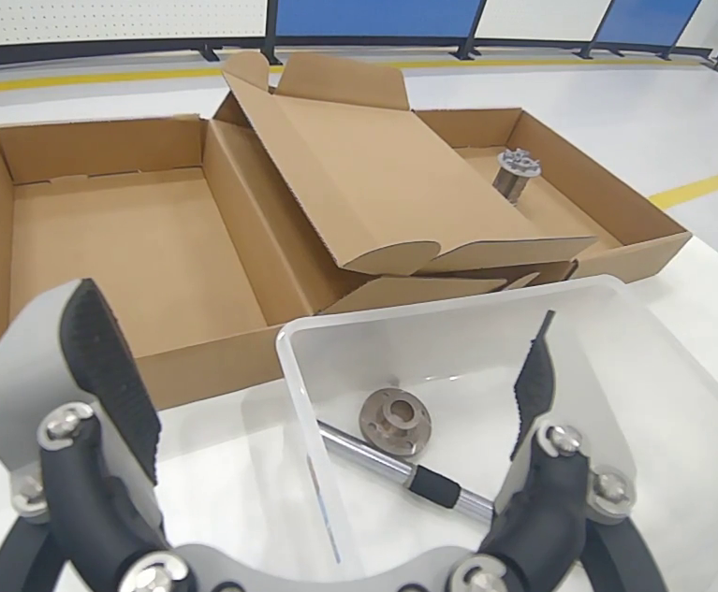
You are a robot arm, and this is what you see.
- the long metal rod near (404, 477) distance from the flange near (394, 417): 1.7 inches
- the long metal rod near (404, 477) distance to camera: 13.0 inches
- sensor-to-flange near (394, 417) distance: 13.8 inches
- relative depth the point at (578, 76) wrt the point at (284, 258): 109.8 inches
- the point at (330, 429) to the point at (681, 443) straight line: 10.6 inches
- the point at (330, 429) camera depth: 13.3 inches
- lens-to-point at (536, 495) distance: 3.1 inches
